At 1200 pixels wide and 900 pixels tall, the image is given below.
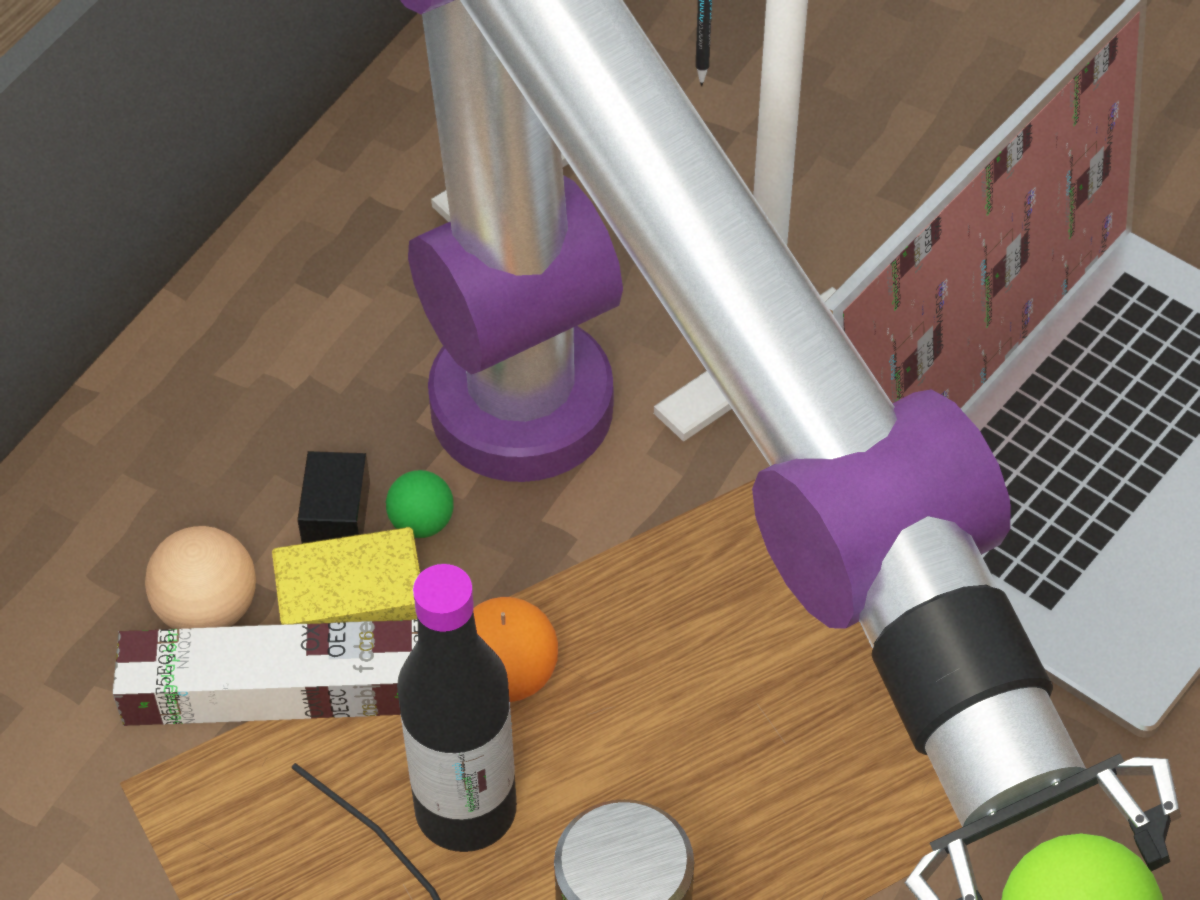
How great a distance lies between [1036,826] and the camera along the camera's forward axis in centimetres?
139.2

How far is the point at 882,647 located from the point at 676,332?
46.9 cm

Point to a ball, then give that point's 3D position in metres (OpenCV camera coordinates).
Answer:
(200, 579), at (-0.238, 0.077, 1.425)

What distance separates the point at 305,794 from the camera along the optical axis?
1406mm

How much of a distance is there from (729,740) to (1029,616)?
0.665 ft

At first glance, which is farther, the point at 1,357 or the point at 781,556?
the point at 1,357

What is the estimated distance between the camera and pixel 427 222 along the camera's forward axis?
1678mm

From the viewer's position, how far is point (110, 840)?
1390mm

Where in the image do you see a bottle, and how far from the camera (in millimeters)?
(456, 719), 1268 millimeters

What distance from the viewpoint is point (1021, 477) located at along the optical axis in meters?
1.526

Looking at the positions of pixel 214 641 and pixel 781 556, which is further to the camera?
pixel 214 641

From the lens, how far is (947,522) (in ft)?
3.962

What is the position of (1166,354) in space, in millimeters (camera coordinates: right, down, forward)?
(376, -63, 1586)

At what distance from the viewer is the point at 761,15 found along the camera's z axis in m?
1.801

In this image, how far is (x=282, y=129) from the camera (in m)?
1.798

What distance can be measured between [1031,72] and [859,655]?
0.529 m

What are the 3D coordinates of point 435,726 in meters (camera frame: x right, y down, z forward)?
(-0.088, 0.147, 1.272)

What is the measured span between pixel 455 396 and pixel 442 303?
104 mm

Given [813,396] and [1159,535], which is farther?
[1159,535]
